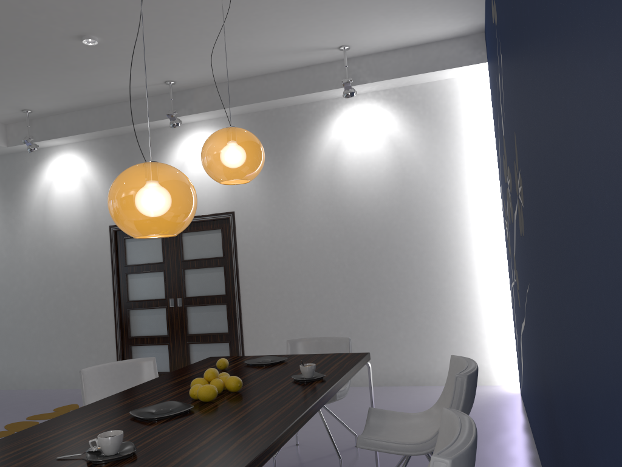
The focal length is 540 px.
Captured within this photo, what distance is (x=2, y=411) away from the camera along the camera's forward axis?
6.03m

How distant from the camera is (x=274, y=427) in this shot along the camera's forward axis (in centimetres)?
196

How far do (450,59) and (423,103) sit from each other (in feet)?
1.78

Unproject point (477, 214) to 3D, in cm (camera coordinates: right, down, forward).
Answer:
(171, -19, 555)

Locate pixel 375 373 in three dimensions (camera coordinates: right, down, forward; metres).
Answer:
(0.70, 1.51, 5.81)

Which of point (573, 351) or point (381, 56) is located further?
point (381, 56)

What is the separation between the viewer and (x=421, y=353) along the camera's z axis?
5675 millimetres

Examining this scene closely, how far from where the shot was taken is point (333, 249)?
6000 mm

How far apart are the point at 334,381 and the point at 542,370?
1.04 meters

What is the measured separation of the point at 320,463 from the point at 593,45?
3319 mm

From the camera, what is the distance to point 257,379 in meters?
2.85

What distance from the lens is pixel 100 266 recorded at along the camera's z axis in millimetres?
6913

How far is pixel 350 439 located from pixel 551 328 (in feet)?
7.94

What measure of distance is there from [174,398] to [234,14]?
3275 millimetres

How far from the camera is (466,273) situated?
18.3 feet

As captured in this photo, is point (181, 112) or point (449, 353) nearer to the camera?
point (449, 353)

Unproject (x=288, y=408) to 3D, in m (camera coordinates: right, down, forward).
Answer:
(-0.09, 0.72, 2.21)

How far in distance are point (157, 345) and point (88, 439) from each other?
15.9ft

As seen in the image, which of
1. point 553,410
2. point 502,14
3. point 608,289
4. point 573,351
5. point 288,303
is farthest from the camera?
point 288,303

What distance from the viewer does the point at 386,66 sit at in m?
5.59

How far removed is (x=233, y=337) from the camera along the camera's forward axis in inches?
250

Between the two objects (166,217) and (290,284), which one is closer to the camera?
(166,217)

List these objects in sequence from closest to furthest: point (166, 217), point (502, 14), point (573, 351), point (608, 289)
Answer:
1. point (608, 289)
2. point (573, 351)
3. point (166, 217)
4. point (502, 14)
